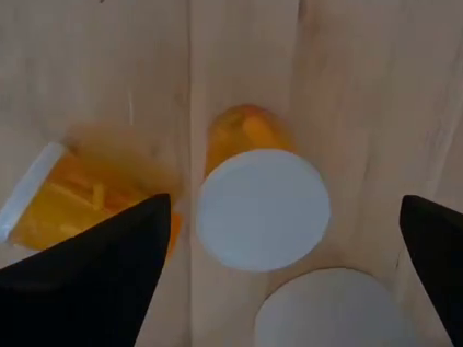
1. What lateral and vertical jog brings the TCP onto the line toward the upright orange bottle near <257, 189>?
Left 1.1cm, up 0.6cm.
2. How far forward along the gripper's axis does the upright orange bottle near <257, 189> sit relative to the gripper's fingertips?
0.6cm.
